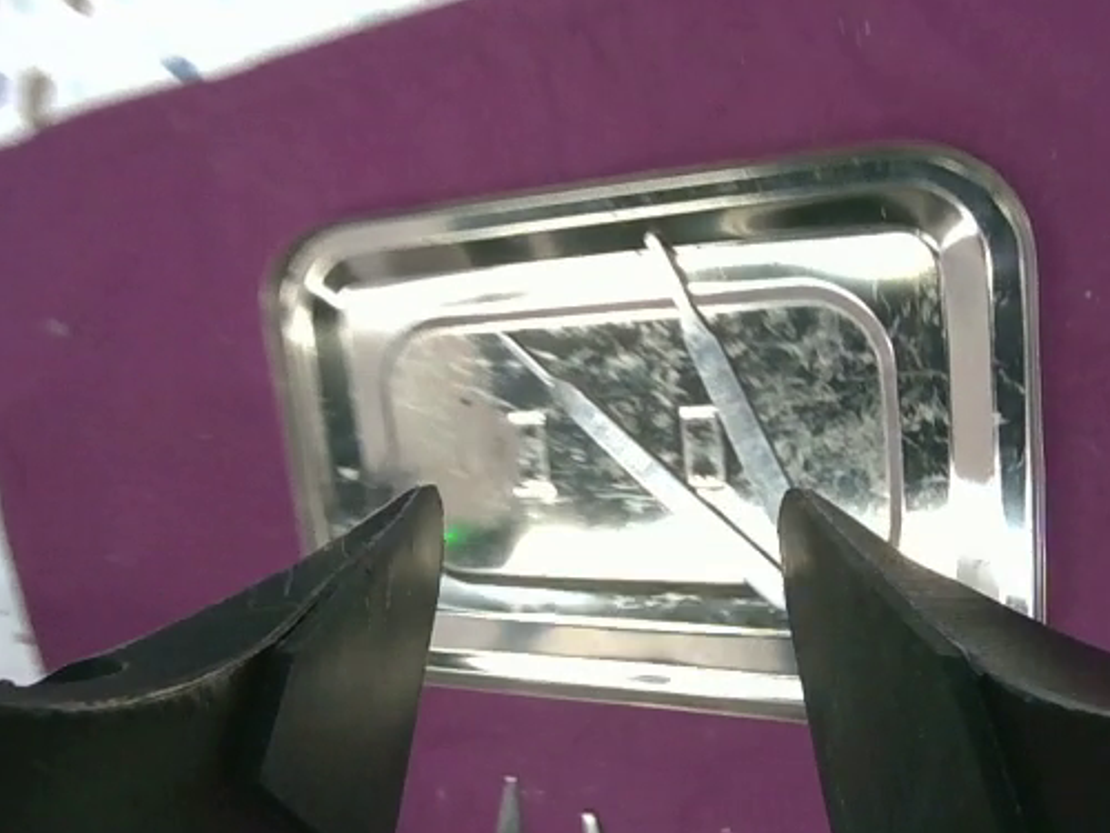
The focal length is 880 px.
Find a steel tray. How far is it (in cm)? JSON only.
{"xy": [862, 280], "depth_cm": 24.1}
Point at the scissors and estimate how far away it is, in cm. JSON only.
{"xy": [507, 825], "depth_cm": 32.7}
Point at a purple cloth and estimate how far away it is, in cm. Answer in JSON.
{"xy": [1091, 23], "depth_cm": 21.0}
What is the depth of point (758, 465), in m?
0.26
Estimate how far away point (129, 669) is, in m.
0.07
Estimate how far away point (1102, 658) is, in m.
0.08
